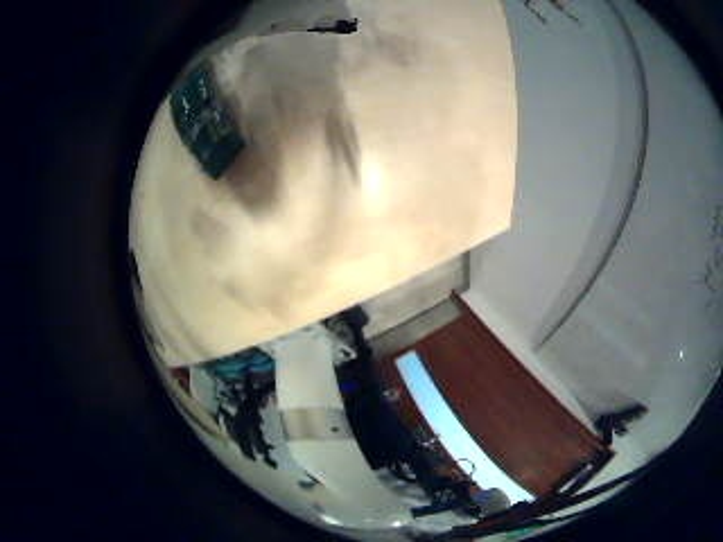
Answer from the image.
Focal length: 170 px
The camera sees the surface at <344, 190> at a depth of 12 cm.
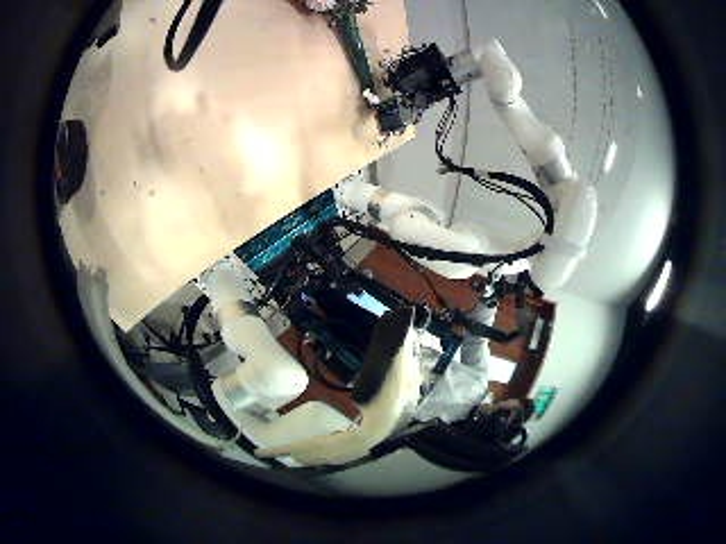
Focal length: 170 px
The camera sees the surface at <314, 236> at a depth of 52 cm.
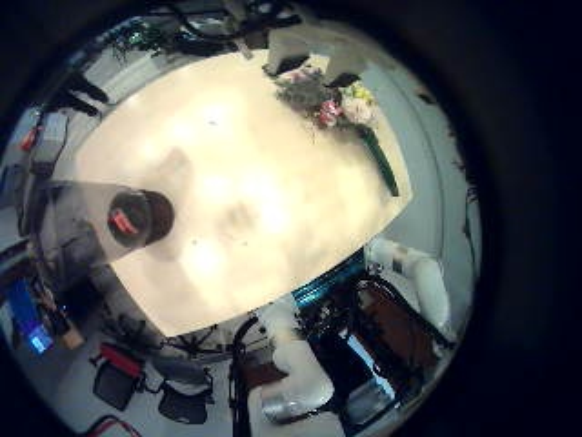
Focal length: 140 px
The camera sees the surface at <186, 303> at a depth of 35 cm.
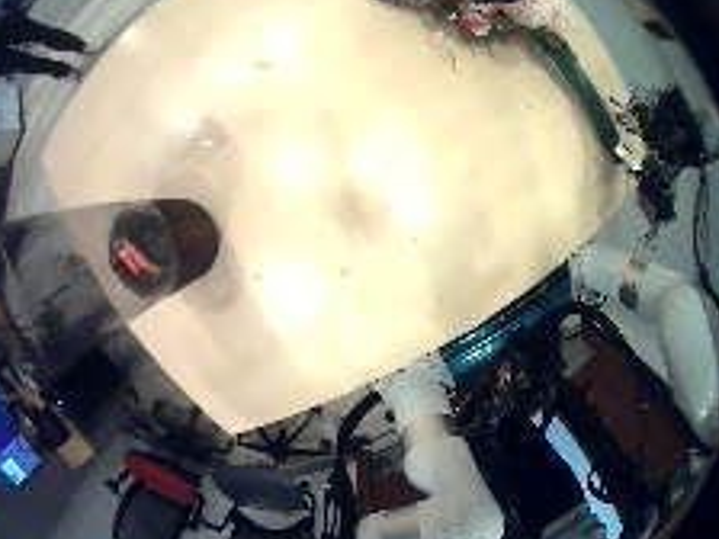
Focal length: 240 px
The camera sees the surface at <418, 210> at a depth of 31 cm.
